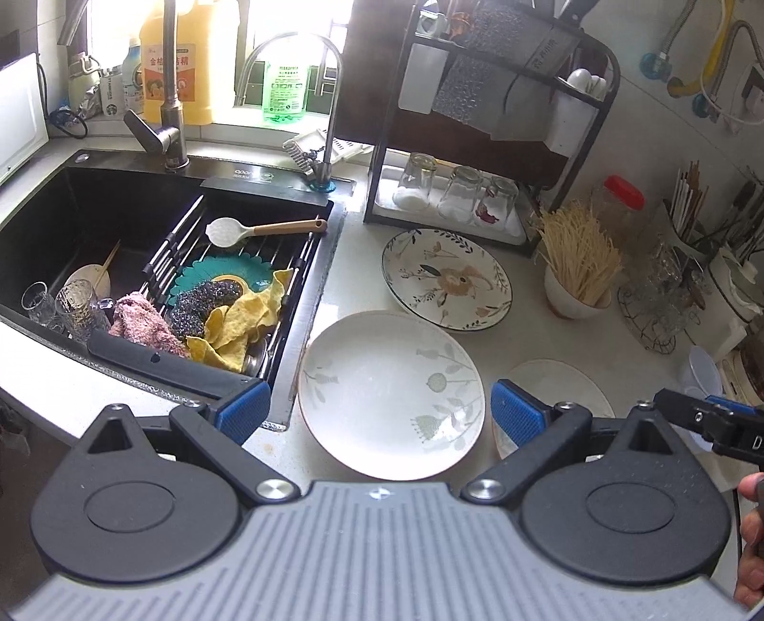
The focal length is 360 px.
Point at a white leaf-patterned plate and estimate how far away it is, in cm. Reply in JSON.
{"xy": [392, 392], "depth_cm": 37.3}
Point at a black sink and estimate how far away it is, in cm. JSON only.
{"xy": [120, 225], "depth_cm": 62.8}
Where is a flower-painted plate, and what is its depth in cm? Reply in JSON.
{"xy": [447, 280], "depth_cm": 49.6}
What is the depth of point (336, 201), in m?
0.579
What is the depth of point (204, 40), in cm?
45.9
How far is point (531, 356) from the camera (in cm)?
44.6
